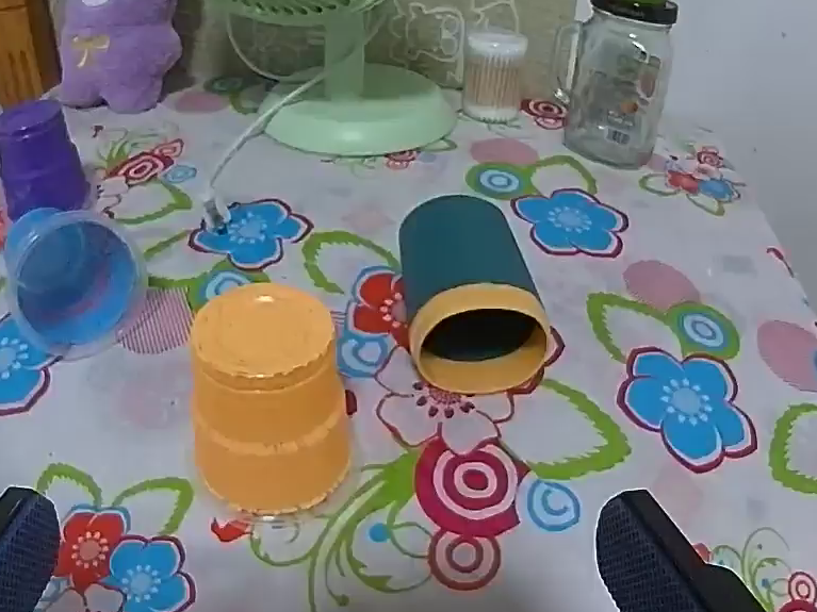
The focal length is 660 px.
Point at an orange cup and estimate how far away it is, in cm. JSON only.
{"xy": [268, 418], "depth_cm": 23.1}
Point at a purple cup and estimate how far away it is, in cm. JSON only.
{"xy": [44, 174], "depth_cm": 42.2}
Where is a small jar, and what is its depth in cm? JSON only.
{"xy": [493, 59], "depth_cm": 52.8}
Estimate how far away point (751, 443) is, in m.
0.279
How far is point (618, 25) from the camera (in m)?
0.435
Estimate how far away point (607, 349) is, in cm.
33.6
